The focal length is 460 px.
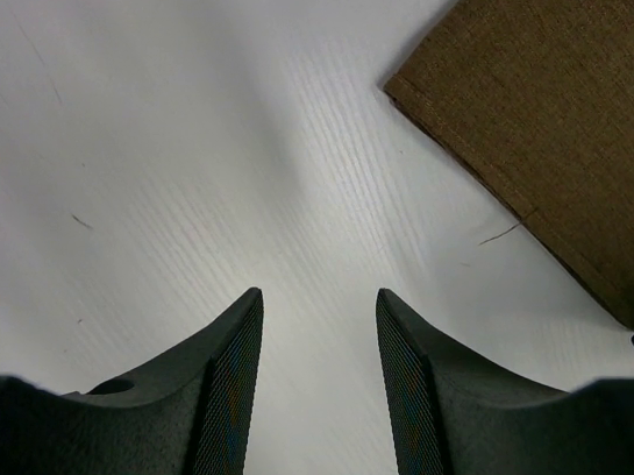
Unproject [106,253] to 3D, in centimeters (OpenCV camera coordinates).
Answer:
(-10.6, 0.8, 23.2)

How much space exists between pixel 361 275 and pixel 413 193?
5.3 centimetres

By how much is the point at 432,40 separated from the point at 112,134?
6.11 inches

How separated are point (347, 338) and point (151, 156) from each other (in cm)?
14.4

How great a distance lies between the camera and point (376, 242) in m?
0.247

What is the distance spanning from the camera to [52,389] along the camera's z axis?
0.254 m

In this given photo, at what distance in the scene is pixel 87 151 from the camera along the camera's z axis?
214 mm

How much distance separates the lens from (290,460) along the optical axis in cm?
29.1

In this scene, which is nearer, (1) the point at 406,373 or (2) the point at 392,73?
(1) the point at 406,373

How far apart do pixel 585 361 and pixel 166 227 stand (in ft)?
0.897

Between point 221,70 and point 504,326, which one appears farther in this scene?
point 504,326

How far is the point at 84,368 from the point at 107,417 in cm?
24.0

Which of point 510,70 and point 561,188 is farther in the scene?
point 561,188

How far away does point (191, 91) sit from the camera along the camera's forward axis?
0.691ft

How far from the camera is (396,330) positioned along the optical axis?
0.108m

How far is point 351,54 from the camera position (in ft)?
0.698

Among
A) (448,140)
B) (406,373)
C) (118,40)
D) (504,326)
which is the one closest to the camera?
(406,373)

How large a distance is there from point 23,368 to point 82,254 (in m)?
0.077

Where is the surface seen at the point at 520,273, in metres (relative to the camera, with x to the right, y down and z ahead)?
(0.119, 0.021, 0.263)

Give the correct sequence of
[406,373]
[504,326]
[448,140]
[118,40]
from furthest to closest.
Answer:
[504,326]
[448,140]
[118,40]
[406,373]

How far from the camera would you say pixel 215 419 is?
8.2 cm

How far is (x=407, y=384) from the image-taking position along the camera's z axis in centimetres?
9.2

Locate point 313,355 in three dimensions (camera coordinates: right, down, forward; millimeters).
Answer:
(-2, 69, 267)
